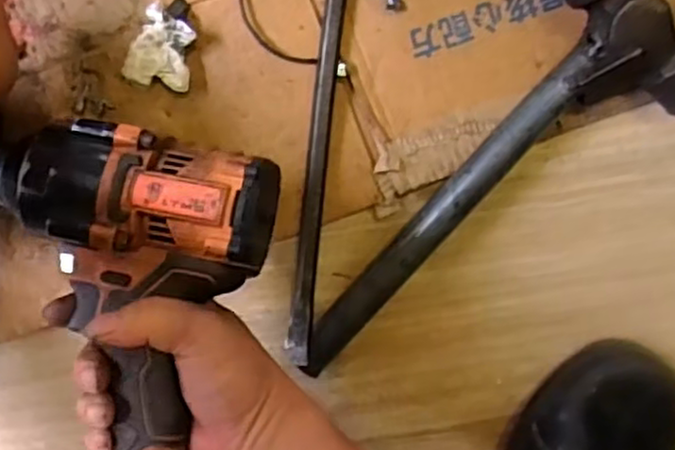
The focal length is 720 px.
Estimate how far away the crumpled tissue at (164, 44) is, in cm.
47.6
